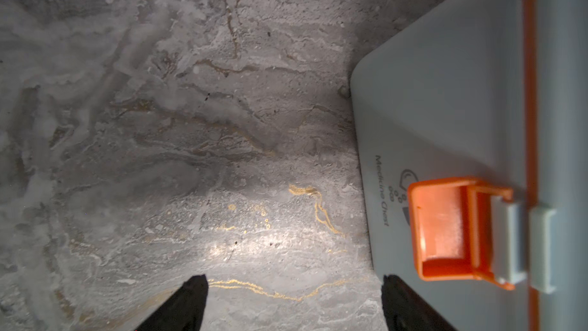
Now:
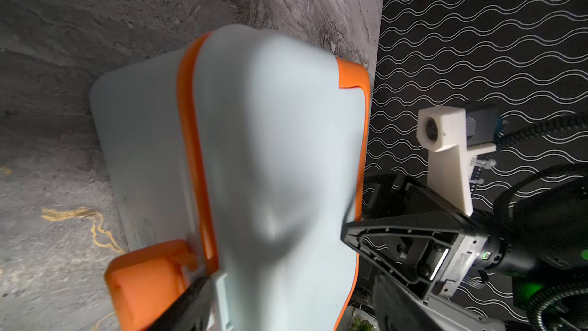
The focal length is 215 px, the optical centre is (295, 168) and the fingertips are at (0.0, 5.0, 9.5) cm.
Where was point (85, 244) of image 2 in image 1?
[311, 217]
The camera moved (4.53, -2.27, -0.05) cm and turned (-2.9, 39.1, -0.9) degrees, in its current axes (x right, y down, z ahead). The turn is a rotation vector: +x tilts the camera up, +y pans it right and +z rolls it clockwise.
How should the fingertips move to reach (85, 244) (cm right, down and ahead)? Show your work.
Same point in image 1: (311, 217)
Lens distortion: small
Corrected for the turn = (311, 217) rotated by (2.9, -39.1, 0.9) degrees = (145, 213)
Disparity in x = 145 - 85 = 60 px
Pixels from centre = 145 - 295 = -150 px
Depth = (focal length * move right - pixels from centre * move ahead) / disparity = (215 * 4.53 - (-150) * (-0.05)) / 60 = (973.95 - 7.5) / 60 = 966.45 / 60 = 16.1 cm
Right of the camera ≈ -15.7 cm
Down from the camera ≈ 5.3 cm
Offset = (right, down, depth) - fingertips = (-15.7, 5.3, 16.1) - (0.0, 5.0, 9.5) = (-15.7, 0.3, 6.6) cm
Between the fingers? no
